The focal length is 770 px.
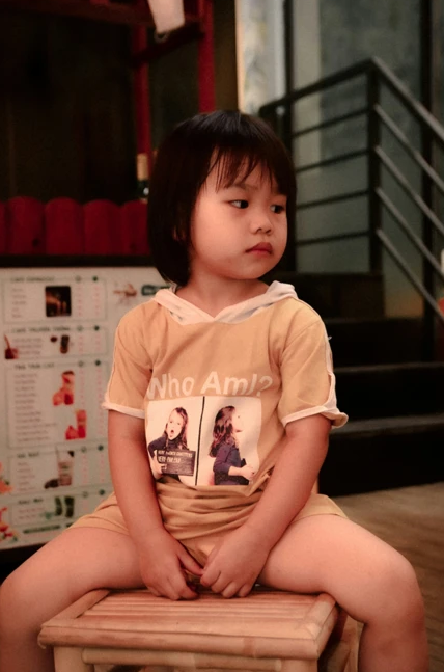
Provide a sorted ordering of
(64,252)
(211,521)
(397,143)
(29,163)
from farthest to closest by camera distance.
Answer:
(397,143) → (29,163) → (64,252) → (211,521)

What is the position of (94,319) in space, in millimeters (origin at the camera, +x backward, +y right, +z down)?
(-2077, -342, -45)

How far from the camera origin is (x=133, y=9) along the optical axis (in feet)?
7.67

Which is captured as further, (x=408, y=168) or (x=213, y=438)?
(x=408, y=168)

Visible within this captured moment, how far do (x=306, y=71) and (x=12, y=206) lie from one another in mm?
2939

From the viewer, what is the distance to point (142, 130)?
3.37 metres

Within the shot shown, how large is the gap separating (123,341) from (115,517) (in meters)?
0.23

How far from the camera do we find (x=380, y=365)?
3563 millimetres

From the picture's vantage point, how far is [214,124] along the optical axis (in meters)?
0.94

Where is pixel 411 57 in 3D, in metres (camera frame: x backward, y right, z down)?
(-4.41, 1.09, -1.60)

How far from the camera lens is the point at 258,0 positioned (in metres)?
4.47

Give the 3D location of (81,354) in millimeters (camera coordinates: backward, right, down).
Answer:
(-2056, -375, 50)

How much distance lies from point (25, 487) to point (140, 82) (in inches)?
80.1

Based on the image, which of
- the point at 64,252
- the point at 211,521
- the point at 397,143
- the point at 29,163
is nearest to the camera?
the point at 211,521

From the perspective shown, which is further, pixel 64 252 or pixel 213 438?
pixel 64 252

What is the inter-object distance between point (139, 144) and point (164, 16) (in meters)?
1.16

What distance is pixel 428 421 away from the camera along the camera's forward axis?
3184 mm

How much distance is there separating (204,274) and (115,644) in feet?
1.58

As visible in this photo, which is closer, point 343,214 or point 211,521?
point 211,521

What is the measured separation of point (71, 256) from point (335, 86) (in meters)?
2.97

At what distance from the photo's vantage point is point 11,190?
11.3ft

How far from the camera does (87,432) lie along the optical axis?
2.06 m

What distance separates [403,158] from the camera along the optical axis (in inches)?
174
